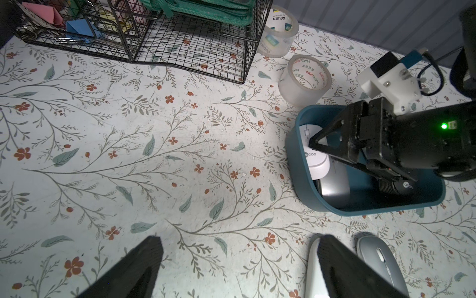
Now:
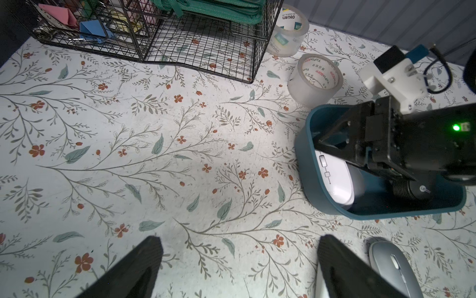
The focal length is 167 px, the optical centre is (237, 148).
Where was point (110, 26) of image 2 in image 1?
[98, 25]
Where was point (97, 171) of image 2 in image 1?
[86, 174]
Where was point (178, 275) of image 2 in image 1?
[171, 275]
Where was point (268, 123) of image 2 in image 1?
[259, 123]
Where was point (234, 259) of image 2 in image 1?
[227, 257]
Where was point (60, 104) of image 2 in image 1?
[46, 105]
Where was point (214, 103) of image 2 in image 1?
[205, 103]
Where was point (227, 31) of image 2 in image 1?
[218, 31]
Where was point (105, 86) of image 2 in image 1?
[94, 87]
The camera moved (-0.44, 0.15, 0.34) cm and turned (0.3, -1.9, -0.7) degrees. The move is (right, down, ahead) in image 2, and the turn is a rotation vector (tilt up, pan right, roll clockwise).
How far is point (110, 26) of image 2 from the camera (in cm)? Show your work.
Same point in image 1: (98, 25)
Lens distortion: small, but non-square pixels can throw off triangulation
Depth: about 33.8 cm
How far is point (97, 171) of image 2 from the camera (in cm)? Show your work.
Same point in image 1: (86, 174)
Lens distortion: small
Without the rotation = (86, 174) rotated by (-0.3, 1.9, 0.7) degrees = (95, 172)
Shift in x = 95 - 97 = -2 px, too small to triangulate
Depth: about 23.7 cm
